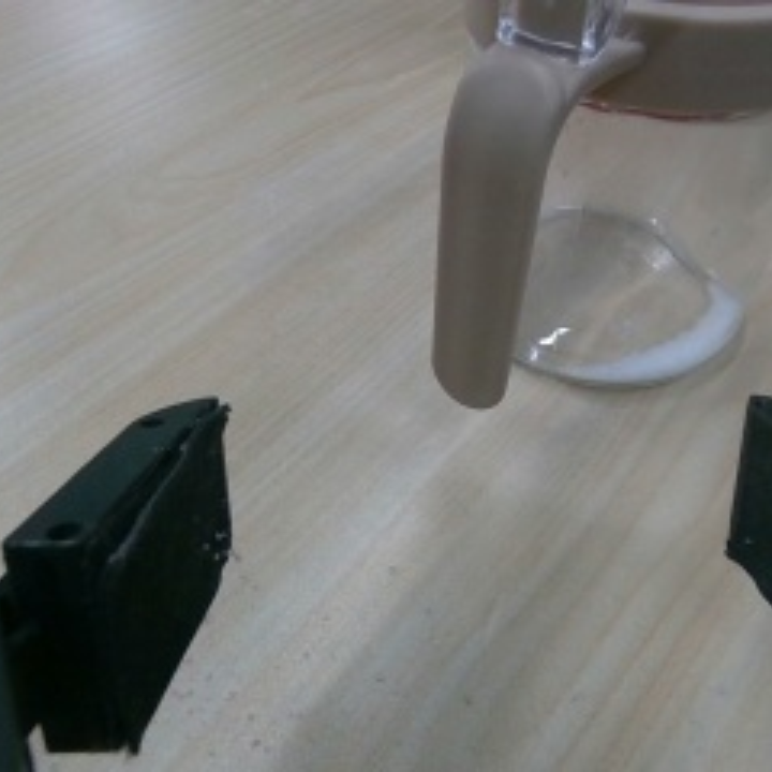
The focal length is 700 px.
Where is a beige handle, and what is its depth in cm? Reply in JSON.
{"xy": [525, 88], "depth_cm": 10.6}
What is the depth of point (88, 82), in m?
0.291
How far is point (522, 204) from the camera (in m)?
0.113
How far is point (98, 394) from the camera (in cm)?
18.1
